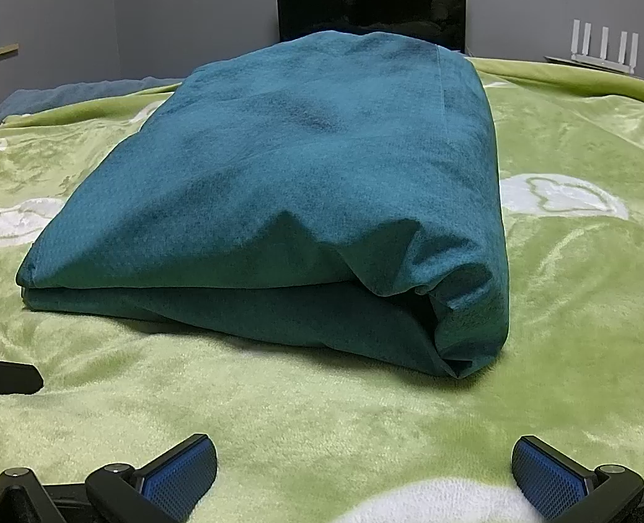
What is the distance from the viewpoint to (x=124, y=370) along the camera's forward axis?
0.207m

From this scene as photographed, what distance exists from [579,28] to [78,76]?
2490 mm

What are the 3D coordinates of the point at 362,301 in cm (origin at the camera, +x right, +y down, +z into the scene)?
(1.8, 1.7, 20.1)

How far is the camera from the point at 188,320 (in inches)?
9.00

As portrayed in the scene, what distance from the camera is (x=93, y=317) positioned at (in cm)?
24.5

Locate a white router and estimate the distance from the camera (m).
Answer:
(604,46), 1.534 m

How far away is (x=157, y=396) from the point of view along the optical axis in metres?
0.190

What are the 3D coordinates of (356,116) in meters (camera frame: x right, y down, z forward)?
(0.019, -0.089, 0.271)

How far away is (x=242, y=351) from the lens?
0.217 meters

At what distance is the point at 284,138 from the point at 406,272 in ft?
0.365

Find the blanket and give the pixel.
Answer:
[641,303]

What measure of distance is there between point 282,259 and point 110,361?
0.339 feet

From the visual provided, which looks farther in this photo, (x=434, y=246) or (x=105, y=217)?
(x=105, y=217)

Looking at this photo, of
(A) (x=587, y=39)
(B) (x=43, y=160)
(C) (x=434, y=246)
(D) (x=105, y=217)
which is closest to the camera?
(C) (x=434, y=246)

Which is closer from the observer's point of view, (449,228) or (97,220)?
(449,228)

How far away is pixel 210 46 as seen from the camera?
7.252ft

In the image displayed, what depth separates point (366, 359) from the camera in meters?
0.209

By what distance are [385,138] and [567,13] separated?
1.920 metres

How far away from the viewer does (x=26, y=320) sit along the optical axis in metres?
0.251
